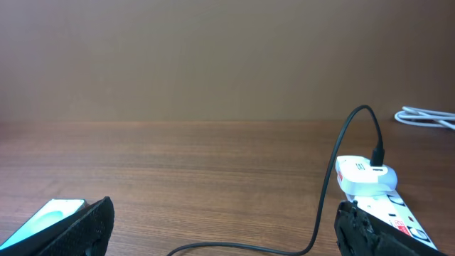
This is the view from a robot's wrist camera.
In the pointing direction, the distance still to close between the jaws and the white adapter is 17.4cm.
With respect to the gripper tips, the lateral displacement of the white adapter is 18.4cm to the right.
